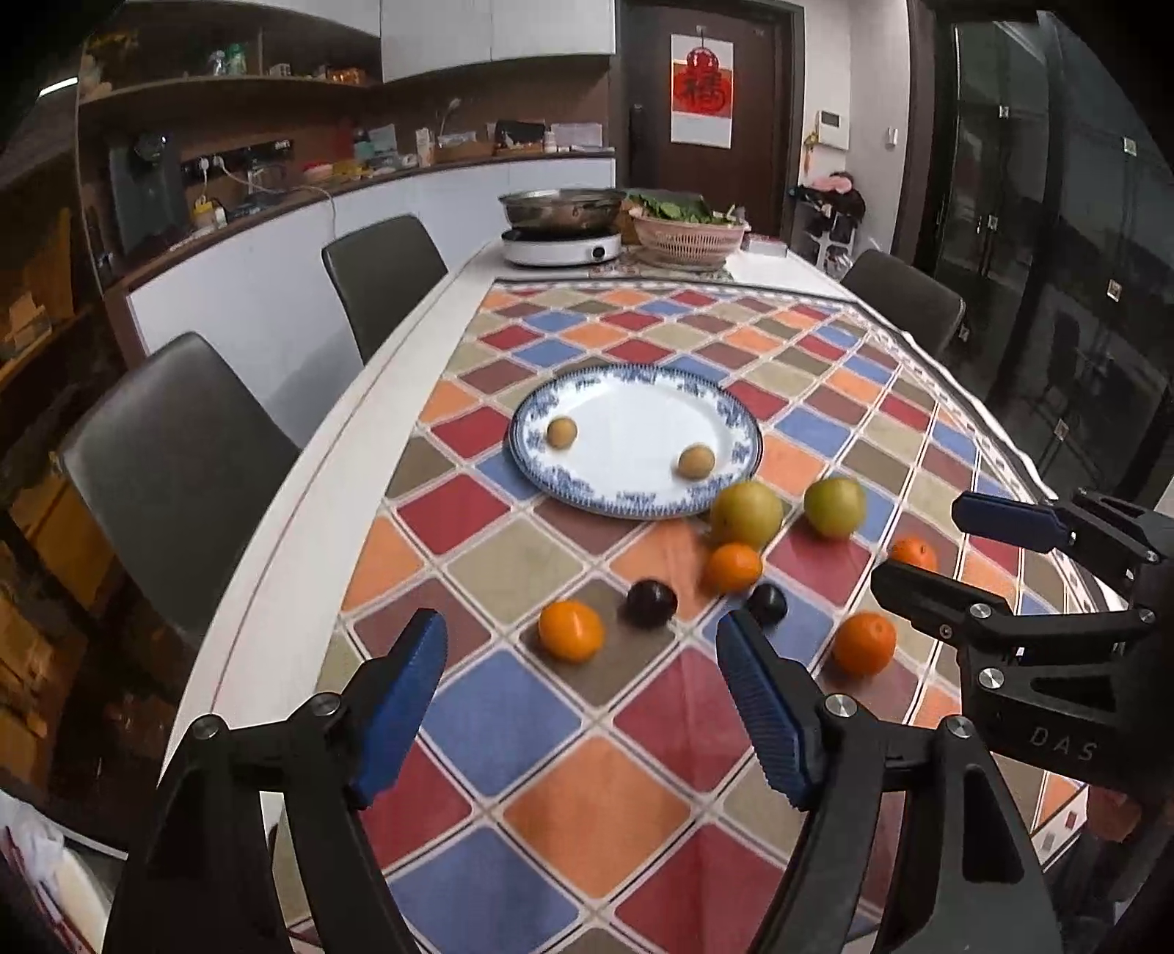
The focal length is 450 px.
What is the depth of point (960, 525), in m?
0.150
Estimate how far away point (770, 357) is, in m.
0.520
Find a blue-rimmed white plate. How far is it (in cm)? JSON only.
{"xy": [638, 411], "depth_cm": 41.9}
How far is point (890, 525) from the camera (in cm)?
31.1
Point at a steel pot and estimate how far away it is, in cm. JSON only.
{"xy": [561, 213], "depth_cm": 72.2}
